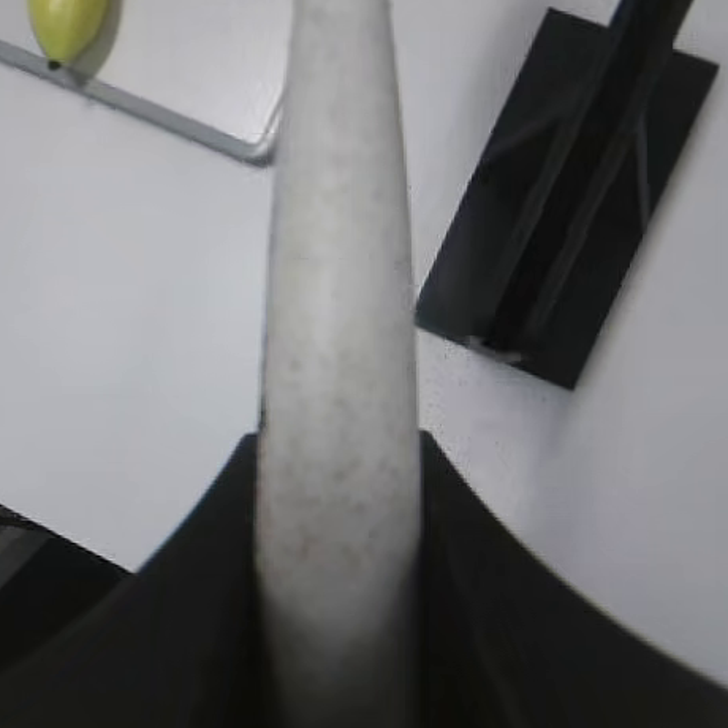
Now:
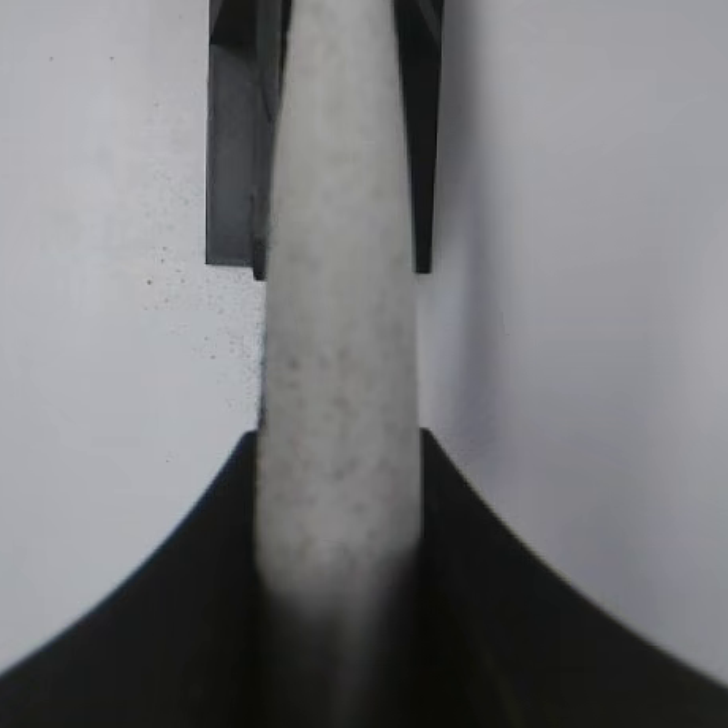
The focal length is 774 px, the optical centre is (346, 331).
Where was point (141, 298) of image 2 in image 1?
hidden
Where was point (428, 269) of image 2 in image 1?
[573, 387]
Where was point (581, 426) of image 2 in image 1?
[656, 559]
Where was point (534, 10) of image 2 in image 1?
[726, 225]
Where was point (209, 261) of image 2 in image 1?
[411, 321]
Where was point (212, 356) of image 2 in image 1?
hidden
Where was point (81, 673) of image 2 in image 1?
on the gripper
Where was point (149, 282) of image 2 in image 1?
hidden
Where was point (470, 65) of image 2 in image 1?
[661, 248]
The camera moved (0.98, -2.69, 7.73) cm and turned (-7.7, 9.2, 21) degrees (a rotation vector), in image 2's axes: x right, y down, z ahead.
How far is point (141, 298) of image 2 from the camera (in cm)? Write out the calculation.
In image 1: hidden, so can't triangulate
Depth: about 27.6 cm
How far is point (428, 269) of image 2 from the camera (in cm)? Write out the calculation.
In image 1: (573, 387)
Lens distortion: small
Corrected for the turn = (573, 387) rotated by (7.7, -9.2, -21) degrees = (433, 224)
Disparity in y = 224 - 269 = -45 px
Pixels from centre = 224 - 331 = -107 px
Depth = (focal length * move down - pixels from centre * move ahead) / disparity = (774 * (-2.69) - (-107) * 7.73) / (-45) = (-2082.06 - (-827.11)) / (-45) = -1254.95 / (-45) = 27.9 cm
